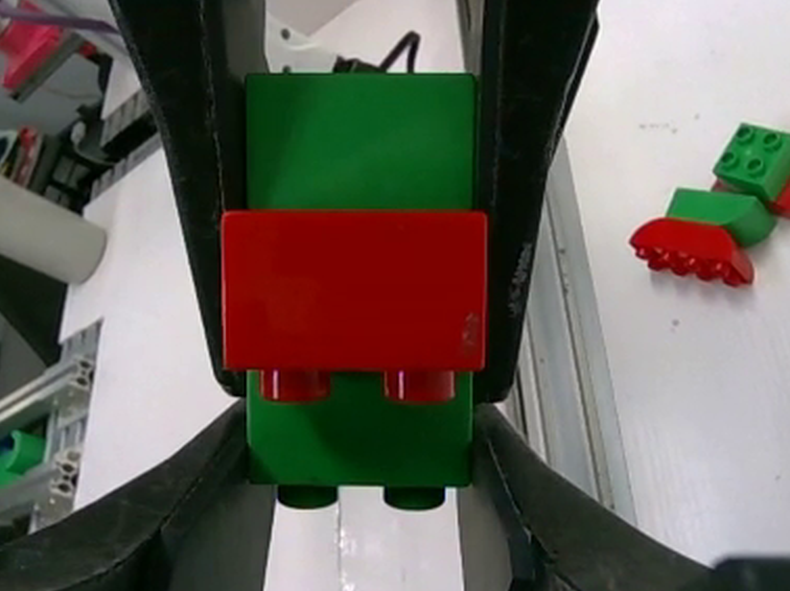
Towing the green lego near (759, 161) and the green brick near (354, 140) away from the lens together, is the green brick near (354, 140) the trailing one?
yes
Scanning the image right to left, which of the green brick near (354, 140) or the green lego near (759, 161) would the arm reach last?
the green brick
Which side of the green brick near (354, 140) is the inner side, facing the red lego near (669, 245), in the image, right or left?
right
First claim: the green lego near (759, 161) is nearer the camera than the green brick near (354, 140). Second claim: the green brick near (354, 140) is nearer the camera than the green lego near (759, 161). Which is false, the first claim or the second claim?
the first claim
